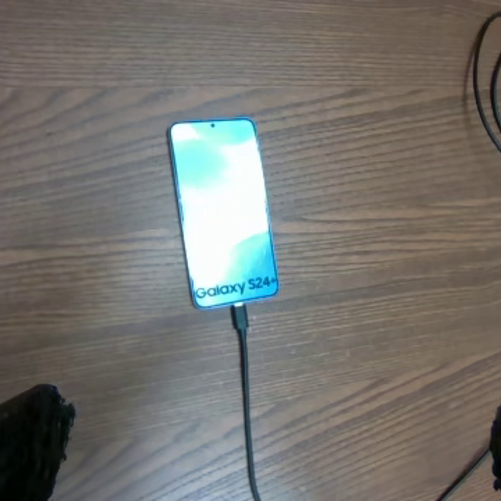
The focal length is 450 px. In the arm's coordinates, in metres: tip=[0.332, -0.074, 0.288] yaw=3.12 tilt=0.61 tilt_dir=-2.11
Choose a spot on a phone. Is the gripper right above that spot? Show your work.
Phone: pixel (216, 148)
Where the gripper would land: (165, 313)
Error right in the picture ≈ 0.037 m
Error up in the picture ≈ 0.141 m
Picture right, in the arm's axes = (cos(yaw), sin(yaw)) = (cos(3.12), sin(3.12)) = (-1.000, 0.022)
Picture up, in the arm's axes = (-sin(yaw), cos(yaw)) = (-0.022, -1.000)
Move = error right × picture right + error up × picture up = 0.037 × (-1.000, 0.022) + 0.141 × (-0.022, -1.000) = (-0.040, -0.140) m
New position = tip + move = (0.332, -0.074) + (-0.040, -0.140) = (0.292, -0.214) m
Length of the move = √((-0.040)² + (-0.140)²) = 0.146 m
Lined up (within 0.02 m)? 0.146 ≥ 0.02, so no
